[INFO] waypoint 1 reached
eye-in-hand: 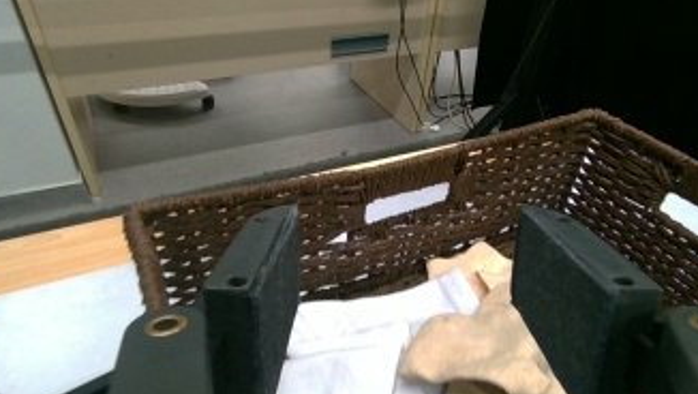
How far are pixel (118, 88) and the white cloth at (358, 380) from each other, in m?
about 1.32 m

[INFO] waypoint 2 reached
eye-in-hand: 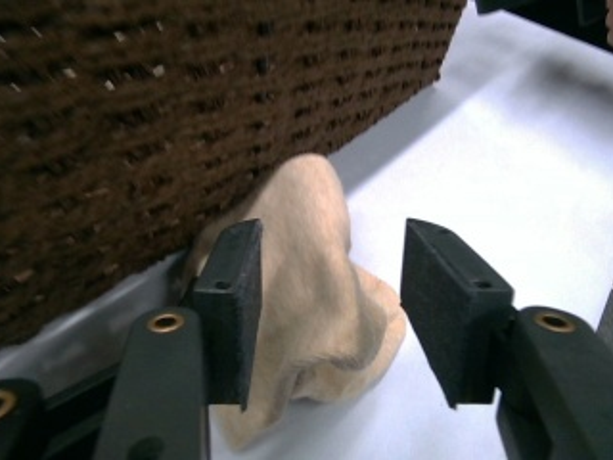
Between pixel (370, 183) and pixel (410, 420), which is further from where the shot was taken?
pixel (370, 183)

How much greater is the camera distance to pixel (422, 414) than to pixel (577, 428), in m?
about 0.10 m

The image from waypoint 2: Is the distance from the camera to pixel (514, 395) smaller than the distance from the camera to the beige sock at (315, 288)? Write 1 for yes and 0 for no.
1

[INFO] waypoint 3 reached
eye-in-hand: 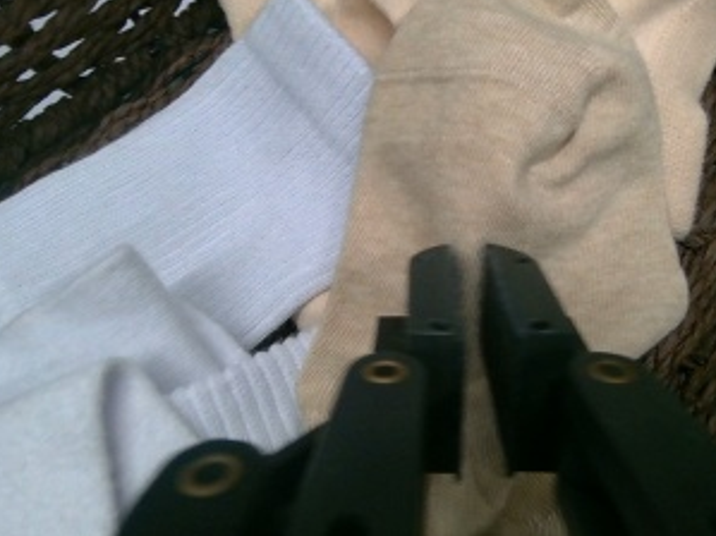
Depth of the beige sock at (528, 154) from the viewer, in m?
about 0.09 m

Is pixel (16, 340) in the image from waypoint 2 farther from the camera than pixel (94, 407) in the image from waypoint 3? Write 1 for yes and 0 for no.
1

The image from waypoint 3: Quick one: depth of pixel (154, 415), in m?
about 0.10 m

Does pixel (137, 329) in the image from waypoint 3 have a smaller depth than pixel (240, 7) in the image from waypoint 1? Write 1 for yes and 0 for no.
1

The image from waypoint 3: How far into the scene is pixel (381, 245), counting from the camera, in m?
about 0.10 m

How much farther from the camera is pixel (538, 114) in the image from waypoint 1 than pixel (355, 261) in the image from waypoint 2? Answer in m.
1.40 m

